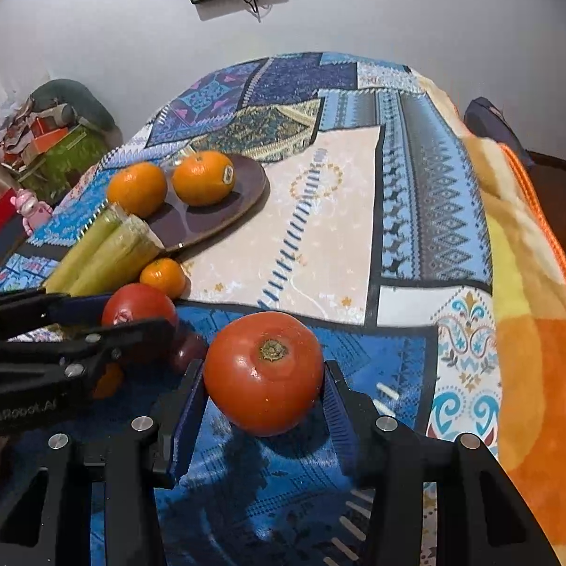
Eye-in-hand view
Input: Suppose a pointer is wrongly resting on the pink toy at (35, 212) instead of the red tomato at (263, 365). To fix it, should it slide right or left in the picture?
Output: Right
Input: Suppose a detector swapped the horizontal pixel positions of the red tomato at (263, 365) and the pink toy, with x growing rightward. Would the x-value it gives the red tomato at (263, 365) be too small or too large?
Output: Too small
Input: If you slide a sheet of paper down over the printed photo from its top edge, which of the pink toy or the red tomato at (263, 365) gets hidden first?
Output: The pink toy
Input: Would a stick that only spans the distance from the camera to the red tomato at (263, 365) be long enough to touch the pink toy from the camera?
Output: No
